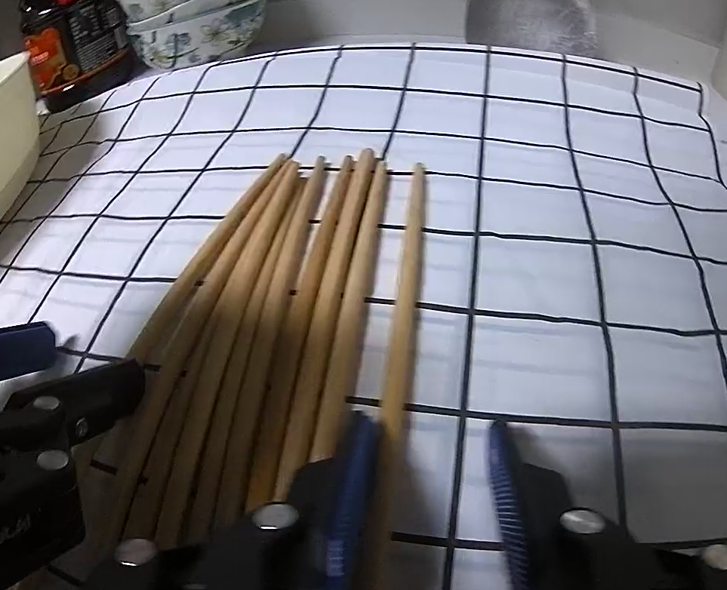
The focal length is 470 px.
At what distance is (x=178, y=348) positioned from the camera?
0.487 feet

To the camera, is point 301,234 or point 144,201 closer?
point 301,234

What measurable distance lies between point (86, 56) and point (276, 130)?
0.822 ft

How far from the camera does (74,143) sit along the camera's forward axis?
28.4cm

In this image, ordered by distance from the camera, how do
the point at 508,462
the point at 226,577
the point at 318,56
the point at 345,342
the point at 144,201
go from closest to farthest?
the point at 226,577 < the point at 508,462 < the point at 345,342 < the point at 144,201 < the point at 318,56

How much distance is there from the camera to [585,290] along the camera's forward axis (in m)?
0.154

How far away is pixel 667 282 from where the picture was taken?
15.2cm

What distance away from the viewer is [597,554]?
5.9 cm

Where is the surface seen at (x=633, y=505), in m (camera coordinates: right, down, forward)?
(0.073, 0.058, 0.103)

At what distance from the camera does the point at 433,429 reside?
12.7 centimetres

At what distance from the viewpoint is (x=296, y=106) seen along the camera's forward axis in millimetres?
258

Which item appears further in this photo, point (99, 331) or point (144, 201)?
point (144, 201)

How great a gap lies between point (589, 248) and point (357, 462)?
127 mm

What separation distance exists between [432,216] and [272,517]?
14.1 cm

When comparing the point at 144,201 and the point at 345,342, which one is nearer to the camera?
the point at 345,342

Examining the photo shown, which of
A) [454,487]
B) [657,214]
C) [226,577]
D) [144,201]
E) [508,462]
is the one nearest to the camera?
[226,577]

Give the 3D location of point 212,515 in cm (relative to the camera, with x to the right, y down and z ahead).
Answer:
(-4.2, 5.8, 11.1)

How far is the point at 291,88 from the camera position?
265mm

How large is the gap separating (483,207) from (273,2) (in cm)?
31.9

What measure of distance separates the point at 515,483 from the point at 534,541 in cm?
1.9

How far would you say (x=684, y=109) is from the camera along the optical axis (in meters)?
0.221

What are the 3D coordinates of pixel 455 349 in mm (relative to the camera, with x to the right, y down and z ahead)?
(29, 17, 144)

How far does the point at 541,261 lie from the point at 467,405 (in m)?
0.068
